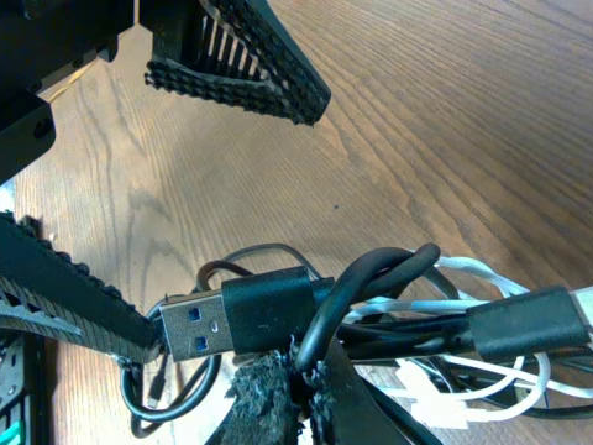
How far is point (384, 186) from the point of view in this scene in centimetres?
33.1

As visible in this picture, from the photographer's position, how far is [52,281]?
71 mm

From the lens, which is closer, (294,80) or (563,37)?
(294,80)

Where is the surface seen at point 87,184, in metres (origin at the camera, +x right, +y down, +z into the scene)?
(-0.306, -0.055, 0.578)

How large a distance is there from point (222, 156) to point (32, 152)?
33.2 cm

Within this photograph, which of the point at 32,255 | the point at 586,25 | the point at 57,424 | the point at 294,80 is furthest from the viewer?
the point at 57,424

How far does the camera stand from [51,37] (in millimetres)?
120

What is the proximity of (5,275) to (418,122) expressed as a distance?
13.06 inches

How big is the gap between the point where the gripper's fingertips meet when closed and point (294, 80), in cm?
9.3

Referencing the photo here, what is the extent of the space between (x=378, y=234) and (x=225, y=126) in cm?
25.7

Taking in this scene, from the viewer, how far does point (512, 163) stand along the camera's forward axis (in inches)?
11.33

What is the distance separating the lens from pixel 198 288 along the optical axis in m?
0.364

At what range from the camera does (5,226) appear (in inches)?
2.67

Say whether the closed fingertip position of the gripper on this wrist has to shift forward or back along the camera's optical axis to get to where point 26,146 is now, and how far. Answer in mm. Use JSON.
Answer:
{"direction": "forward", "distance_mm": 30}

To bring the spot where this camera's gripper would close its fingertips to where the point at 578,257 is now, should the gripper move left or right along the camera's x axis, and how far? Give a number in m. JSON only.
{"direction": "right", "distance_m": 0.170}

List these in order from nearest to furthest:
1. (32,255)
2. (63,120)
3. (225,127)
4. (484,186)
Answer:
1. (32,255)
2. (484,186)
3. (225,127)
4. (63,120)

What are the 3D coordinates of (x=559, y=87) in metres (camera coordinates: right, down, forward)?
(0.195, -0.101, 0.298)

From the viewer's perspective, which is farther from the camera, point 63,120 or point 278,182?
point 63,120

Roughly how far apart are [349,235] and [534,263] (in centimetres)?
13.0

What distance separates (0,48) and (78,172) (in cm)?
56.5

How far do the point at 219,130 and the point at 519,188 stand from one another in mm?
333

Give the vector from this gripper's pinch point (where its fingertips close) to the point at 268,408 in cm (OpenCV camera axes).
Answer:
(-0.3, -0.4, -3.0)

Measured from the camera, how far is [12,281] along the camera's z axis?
0.221ft

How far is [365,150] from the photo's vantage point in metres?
0.360

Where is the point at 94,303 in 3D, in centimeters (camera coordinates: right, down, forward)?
(-3.8, 1.5, 7.4)

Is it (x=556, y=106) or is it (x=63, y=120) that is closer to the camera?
(x=556, y=106)

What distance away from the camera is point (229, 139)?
0.465 meters
